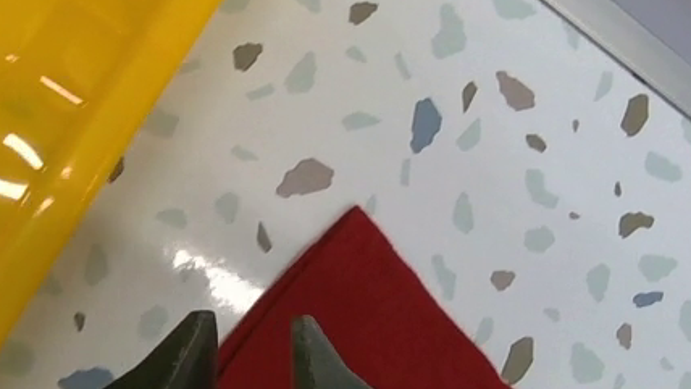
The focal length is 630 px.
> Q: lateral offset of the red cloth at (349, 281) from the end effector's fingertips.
32 millimetres right
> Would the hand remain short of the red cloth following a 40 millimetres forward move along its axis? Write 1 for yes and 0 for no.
1
